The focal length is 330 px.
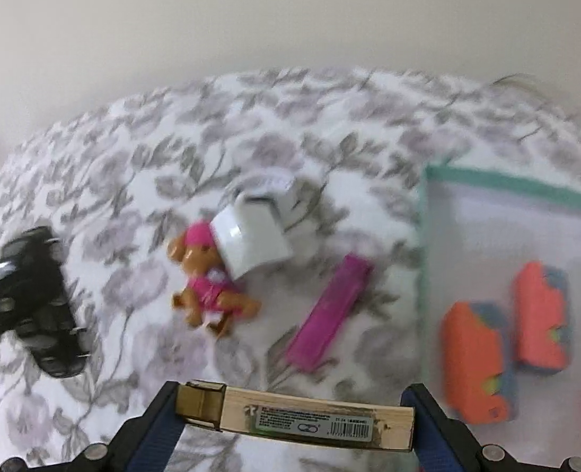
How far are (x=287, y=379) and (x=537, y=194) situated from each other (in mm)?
237

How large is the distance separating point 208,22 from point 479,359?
1.689 feet

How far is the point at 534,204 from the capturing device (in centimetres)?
21.4

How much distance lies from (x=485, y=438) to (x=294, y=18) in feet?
1.617

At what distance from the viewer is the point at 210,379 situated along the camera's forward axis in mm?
186

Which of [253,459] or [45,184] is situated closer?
[253,459]

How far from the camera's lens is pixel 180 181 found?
1.003 feet

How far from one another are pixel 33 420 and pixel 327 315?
26.8 centimetres

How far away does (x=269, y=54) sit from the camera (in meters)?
0.432

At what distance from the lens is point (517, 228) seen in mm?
209

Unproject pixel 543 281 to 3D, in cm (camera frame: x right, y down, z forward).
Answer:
(16.1, 2.0, 16.2)

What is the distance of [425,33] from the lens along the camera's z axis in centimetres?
34.9

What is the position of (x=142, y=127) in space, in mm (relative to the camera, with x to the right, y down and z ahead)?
(-198, -157, 398)

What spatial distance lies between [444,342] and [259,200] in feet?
0.491

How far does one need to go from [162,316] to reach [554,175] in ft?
1.223

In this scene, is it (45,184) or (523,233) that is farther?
(45,184)

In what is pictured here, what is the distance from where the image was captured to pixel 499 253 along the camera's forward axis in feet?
0.657

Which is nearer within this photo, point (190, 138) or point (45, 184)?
point (190, 138)

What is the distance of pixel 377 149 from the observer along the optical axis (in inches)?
11.11

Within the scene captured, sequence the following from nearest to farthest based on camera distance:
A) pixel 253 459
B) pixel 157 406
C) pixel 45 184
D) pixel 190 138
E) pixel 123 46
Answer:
1. pixel 157 406
2. pixel 253 459
3. pixel 190 138
4. pixel 45 184
5. pixel 123 46

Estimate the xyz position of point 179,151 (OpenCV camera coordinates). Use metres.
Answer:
(-0.120, -0.097, 0.338)

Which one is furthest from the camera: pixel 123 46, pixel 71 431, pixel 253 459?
pixel 123 46

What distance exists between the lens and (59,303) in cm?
11.3
